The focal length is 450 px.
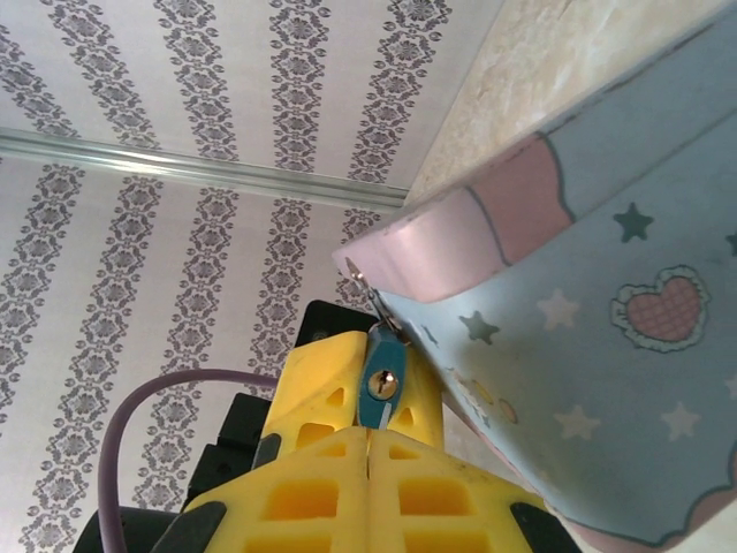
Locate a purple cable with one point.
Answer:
[182,377]

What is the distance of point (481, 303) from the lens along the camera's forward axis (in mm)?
80

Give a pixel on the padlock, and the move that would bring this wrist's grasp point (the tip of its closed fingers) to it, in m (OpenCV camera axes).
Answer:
[380,386], offset (0.003, -0.006, 0.031)

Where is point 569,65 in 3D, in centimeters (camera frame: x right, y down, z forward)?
(13.5, -14.6, 30.2)

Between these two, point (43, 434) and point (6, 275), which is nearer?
point (43, 434)

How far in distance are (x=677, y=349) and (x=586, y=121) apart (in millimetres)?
43

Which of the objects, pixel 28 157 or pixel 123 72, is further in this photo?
pixel 28 157

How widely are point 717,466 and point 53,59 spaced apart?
805 mm

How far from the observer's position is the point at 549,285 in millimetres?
78

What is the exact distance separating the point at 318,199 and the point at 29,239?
491mm

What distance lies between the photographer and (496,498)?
0.211ft

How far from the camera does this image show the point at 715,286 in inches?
3.11

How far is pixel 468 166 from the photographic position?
1.605ft

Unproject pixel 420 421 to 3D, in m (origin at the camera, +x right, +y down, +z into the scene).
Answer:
(0.015, 0.040, 0.129)

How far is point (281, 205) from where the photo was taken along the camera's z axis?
2.774 ft

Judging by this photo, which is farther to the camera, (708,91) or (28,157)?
(28,157)

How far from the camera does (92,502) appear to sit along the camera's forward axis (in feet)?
2.140

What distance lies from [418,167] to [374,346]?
0.704m

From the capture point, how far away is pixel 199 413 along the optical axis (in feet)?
2.337
